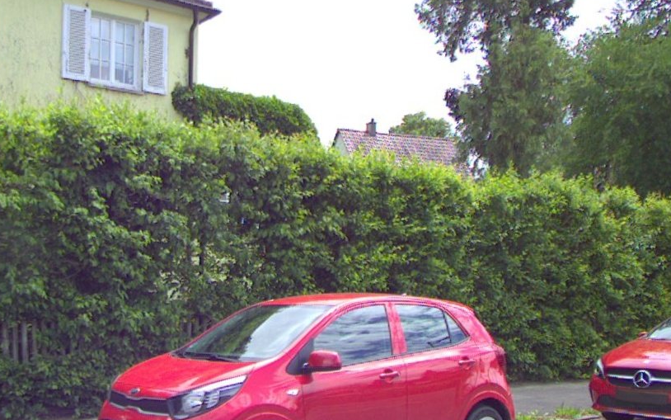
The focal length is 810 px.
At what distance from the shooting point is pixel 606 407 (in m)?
10.5

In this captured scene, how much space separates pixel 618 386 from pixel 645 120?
2361 cm

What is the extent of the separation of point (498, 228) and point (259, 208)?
174 inches

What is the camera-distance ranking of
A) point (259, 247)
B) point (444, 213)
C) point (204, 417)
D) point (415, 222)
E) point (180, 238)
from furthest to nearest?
point (444, 213) > point (415, 222) > point (259, 247) > point (180, 238) > point (204, 417)

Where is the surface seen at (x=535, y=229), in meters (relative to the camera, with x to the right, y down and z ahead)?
(3.13, 0.34, 14.07)

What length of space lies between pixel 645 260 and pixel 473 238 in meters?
4.49

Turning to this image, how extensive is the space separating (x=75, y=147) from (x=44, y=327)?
6.42 ft

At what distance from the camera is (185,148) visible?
9.85 metres

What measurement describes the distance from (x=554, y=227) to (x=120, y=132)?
26.5ft

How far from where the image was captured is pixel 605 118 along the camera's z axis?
1183 inches

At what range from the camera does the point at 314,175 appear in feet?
36.1

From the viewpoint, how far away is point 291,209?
34.4 ft

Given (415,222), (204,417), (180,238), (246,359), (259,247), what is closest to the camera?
(204,417)

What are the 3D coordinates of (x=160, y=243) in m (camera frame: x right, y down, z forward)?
(-2.05, 0.37, 9.36)

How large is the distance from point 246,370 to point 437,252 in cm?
743

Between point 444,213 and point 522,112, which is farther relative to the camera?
point 522,112

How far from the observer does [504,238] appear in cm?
1463

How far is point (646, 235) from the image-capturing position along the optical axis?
1625cm

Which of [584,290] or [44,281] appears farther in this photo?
[584,290]

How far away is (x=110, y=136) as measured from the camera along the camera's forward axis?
9208mm

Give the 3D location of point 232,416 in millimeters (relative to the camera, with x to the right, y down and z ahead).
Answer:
(-688, 1328, 5365)

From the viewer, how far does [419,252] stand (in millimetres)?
13156

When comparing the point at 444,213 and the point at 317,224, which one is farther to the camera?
the point at 444,213
